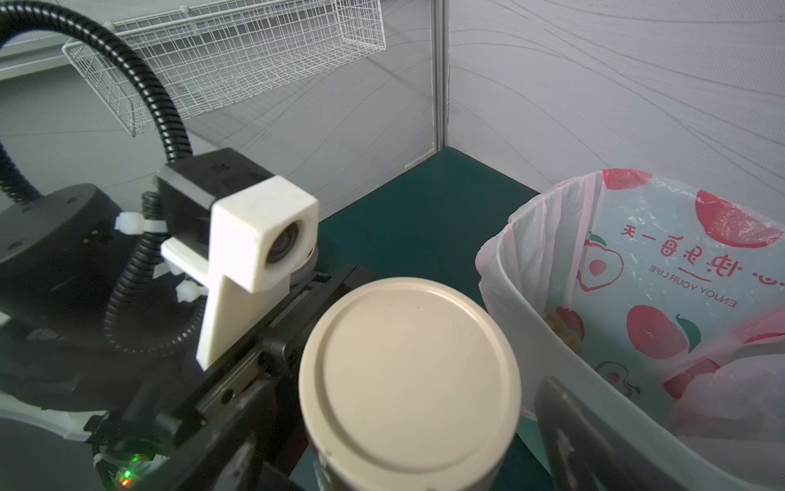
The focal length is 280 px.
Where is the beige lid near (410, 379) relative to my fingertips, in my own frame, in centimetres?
0.2 centimeters to the right, 0.6 centimeters up and 0.2 centimeters forward

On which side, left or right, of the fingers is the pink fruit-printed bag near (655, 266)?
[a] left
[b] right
b

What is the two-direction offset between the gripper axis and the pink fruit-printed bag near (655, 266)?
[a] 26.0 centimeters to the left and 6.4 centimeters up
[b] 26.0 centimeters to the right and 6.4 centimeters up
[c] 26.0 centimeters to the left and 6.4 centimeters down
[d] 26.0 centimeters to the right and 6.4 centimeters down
d

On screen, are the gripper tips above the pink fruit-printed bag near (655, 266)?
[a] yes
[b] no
b

